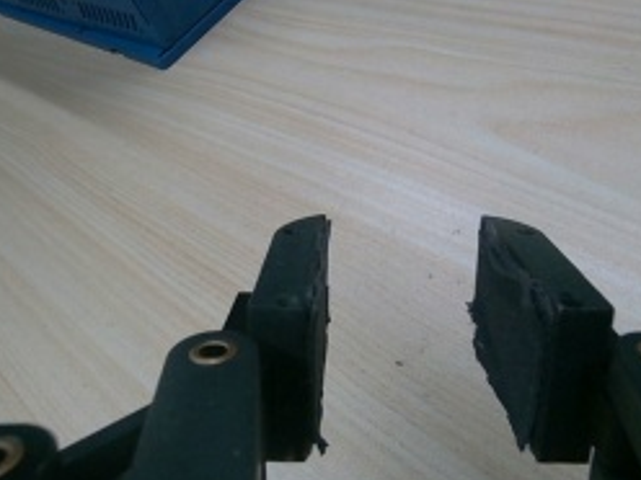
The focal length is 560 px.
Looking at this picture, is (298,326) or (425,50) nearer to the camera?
(298,326)

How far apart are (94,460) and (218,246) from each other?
0.447 feet

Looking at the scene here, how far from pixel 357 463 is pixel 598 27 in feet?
0.566

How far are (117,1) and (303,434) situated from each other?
258mm

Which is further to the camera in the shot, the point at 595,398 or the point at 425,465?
the point at 425,465

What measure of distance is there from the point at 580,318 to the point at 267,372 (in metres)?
0.041

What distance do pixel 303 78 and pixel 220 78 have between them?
0.045 m

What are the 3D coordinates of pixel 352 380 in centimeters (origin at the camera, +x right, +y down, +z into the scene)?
(0.9, 3.8, 15.4)

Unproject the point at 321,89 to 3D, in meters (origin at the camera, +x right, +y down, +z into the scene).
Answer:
(0.001, -0.062, 0.231)

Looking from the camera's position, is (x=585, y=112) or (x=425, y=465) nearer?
(x=425, y=465)

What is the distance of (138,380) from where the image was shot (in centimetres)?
17.8

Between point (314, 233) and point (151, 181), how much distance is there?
155mm

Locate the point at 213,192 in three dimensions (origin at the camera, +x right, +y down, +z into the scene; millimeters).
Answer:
(-41, -18, 217)

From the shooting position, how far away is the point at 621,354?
0.066 m

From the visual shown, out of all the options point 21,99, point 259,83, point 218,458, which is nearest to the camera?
point 218,458

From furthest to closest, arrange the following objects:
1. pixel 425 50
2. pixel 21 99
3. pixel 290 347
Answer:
pixel 21 99 → pixel 425 50 → pixel 290 347

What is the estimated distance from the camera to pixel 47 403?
0.185m

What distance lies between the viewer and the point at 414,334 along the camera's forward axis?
155 mm

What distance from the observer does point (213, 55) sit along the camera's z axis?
0.898ft

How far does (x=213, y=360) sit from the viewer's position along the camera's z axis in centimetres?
7.0

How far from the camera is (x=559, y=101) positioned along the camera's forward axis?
0.605 feet

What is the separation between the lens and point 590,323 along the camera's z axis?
0.068 m

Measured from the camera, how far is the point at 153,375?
0.582ft
